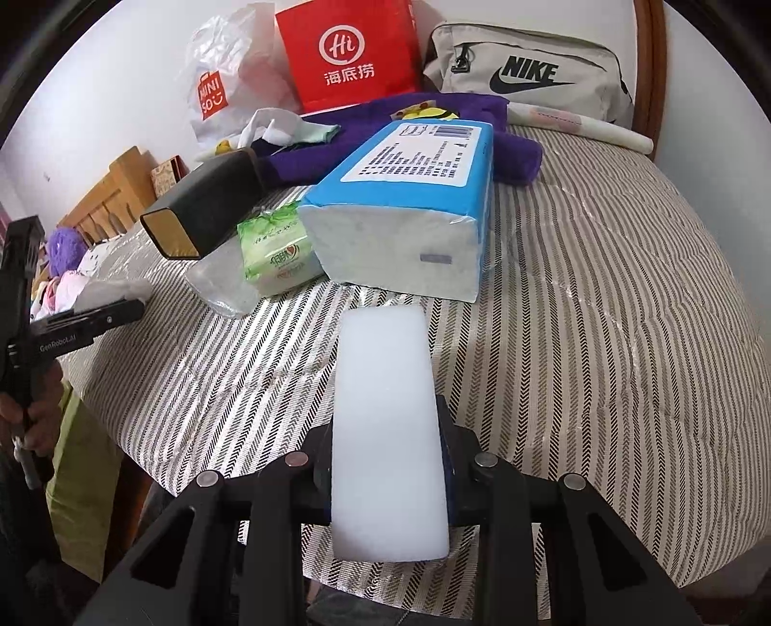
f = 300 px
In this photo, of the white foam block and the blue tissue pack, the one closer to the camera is the white foam block.
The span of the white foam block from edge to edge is 3.0 cm.
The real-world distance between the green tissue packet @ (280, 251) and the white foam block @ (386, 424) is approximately 12.3 cm.
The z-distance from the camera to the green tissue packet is 15.9 cm.
